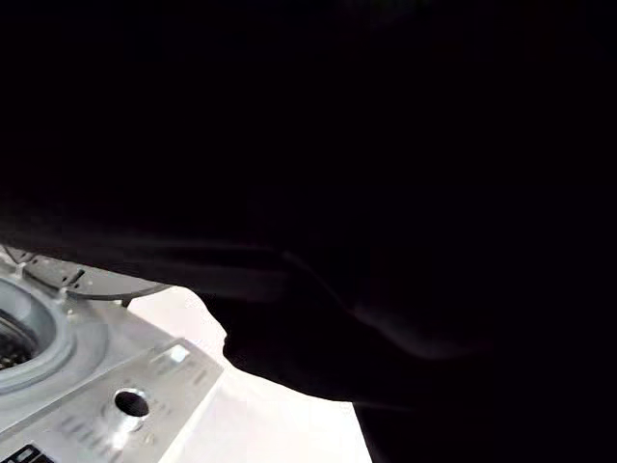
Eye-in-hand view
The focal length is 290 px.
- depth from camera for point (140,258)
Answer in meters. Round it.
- Approx. 0.10 m.
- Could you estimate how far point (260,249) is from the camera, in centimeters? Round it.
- Approx. 7 cm.
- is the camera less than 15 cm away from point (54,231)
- Yes.
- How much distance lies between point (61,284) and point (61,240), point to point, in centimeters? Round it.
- Approx. 56 cm.
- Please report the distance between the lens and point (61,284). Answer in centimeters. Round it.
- Approx. 52 cm.
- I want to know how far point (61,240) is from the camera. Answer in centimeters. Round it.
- Approx. 10 cm.
